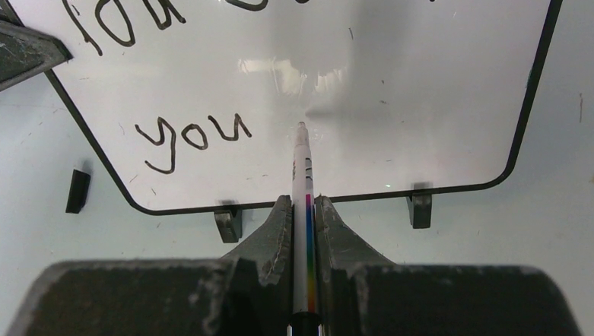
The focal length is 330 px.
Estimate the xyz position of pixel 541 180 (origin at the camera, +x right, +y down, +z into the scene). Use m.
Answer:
(0.188, 0.010, 0.243)

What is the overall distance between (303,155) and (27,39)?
170mm

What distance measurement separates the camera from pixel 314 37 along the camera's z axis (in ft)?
0.59

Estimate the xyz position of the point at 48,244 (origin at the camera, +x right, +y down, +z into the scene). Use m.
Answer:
(-0.235, 0.072, 0.314)

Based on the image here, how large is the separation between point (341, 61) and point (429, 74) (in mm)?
52

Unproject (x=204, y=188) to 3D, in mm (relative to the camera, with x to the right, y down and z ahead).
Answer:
(-72, 16, 257)

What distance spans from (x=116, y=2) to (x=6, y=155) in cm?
27.1

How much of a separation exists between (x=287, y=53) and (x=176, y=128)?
3.71 inches

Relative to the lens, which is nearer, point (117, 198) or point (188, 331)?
point (188, 331)

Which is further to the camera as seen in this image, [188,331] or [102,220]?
[102,220]

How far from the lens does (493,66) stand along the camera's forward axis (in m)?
0.18

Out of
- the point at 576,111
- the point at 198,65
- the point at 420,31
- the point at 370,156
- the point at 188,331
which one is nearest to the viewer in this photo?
the point at 188,331

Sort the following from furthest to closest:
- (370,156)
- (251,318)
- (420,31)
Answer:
(370,156) → (420,31) → (251,318)

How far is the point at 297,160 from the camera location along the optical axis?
165 mm

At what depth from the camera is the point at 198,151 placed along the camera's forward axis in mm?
235

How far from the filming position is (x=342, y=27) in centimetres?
17.5

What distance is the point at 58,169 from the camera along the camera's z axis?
32.8 cm

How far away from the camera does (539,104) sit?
254 mm

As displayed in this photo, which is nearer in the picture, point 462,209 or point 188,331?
point 188,331

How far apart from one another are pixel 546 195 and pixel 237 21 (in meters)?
0.25

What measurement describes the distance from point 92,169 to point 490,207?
1.169ft

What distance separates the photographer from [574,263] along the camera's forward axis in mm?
229

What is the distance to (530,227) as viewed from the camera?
0.783ft
